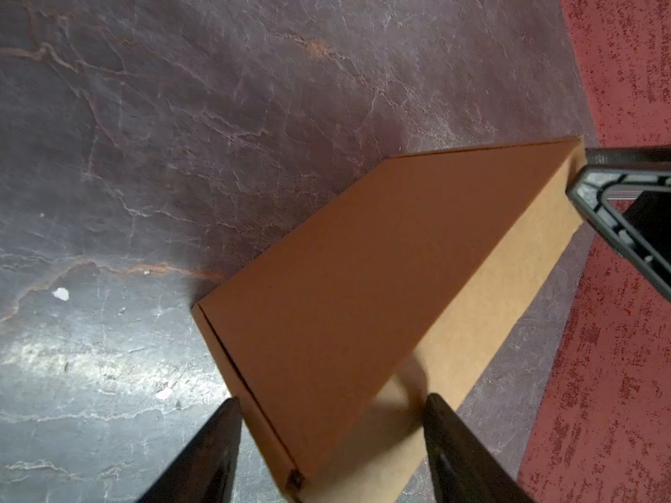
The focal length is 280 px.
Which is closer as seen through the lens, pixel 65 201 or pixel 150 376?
pixel 65 201

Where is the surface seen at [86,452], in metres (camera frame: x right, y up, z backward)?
(-0.143, -0.108, -0.161)

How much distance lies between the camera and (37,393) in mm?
145

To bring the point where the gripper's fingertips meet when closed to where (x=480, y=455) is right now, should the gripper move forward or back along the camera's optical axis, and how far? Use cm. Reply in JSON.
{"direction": "back", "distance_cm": 2.6}

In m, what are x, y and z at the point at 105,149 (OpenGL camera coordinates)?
(-0.121, 0.051, -0.147)

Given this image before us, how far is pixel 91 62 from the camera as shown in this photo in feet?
0.459

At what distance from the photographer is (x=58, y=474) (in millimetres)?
154

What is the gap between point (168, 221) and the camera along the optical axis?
0.169 metres

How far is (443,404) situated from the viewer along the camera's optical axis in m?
0.086

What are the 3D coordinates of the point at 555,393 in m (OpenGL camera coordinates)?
(0.490, -0.295, -0.637)

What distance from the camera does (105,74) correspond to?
143mm

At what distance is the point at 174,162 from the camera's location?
16.6 centimetres

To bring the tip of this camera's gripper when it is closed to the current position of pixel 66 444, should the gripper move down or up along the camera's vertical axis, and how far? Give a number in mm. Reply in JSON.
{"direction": "down", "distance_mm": 49}

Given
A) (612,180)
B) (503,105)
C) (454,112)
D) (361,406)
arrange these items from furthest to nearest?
1. (503,105)
2. (454,112)
3. (612,180)
4. (361,406)

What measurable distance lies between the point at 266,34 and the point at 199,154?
8.8 centimetres

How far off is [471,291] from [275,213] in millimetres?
144

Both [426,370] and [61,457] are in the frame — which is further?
[61,457]

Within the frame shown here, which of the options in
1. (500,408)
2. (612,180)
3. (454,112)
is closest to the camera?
(612,180)

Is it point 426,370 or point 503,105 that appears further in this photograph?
point 503,105

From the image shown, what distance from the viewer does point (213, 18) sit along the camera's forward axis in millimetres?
167

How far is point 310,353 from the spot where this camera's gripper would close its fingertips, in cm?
2.0

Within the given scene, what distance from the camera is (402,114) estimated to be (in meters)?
0.265

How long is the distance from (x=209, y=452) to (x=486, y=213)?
5.29 inches

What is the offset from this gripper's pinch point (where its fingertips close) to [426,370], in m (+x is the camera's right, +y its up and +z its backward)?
(0.032, 0.013, -0.002)

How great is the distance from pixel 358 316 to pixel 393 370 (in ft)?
0.091

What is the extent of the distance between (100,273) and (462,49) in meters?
0.370

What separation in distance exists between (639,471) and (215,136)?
0.832 meters
